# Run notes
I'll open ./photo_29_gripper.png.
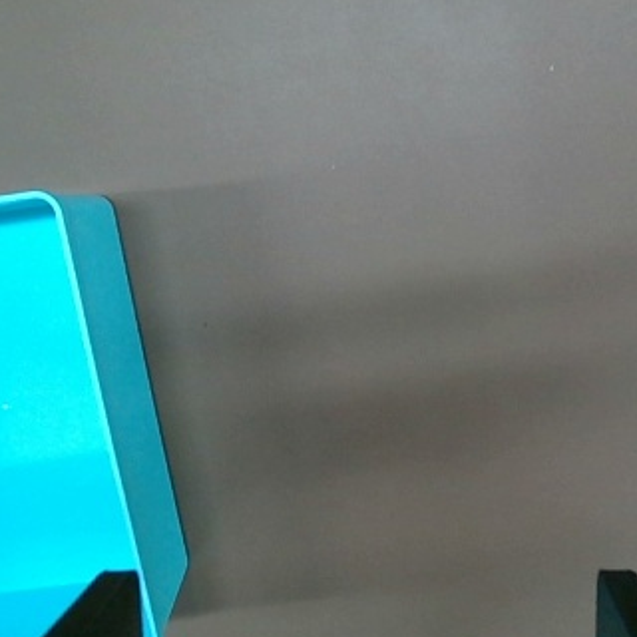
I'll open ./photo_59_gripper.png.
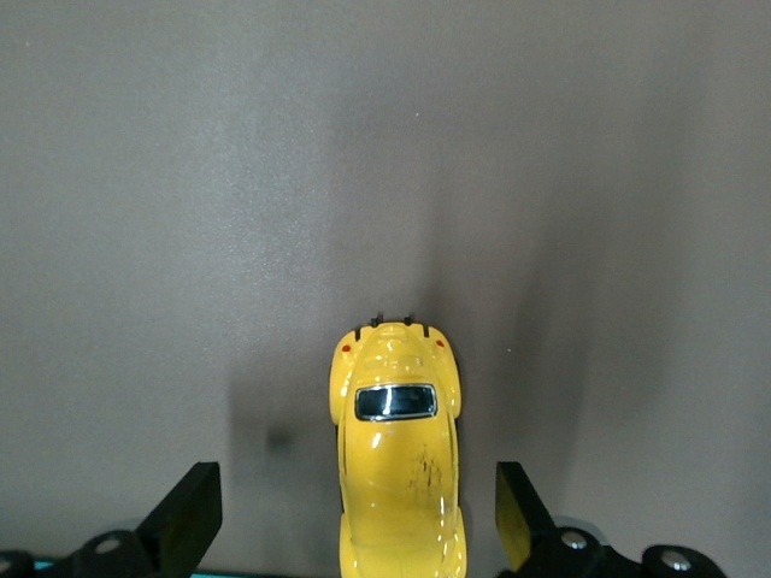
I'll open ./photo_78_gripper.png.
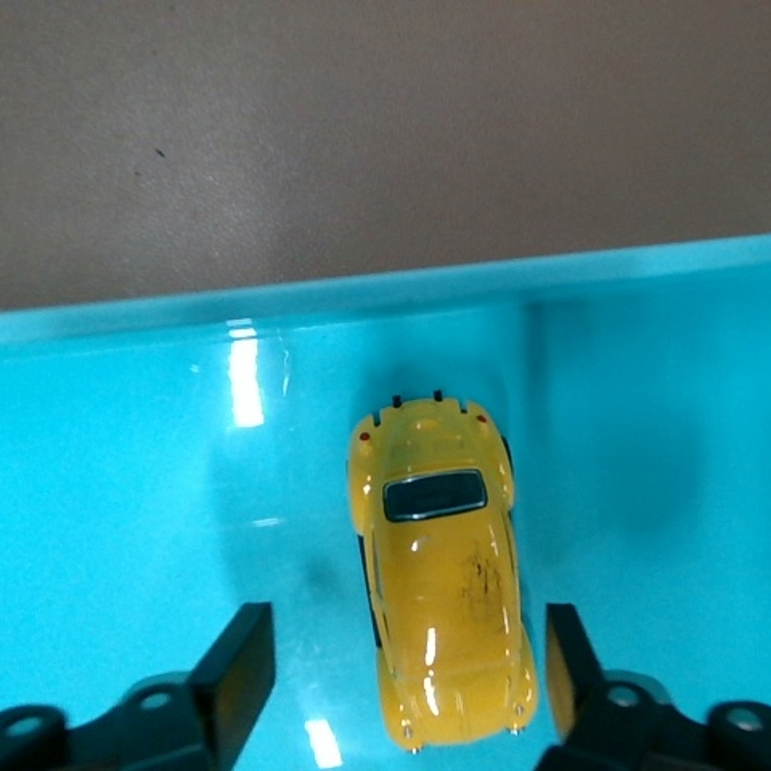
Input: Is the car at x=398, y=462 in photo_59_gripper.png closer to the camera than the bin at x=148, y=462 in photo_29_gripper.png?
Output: yes
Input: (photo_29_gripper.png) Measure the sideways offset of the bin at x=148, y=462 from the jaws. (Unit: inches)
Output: left by 7.2 in
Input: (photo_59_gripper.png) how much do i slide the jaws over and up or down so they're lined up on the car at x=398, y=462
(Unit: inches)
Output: right by 0.5 in, then up by 0.5 in
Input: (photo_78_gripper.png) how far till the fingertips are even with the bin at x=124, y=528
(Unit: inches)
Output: 0.6 in
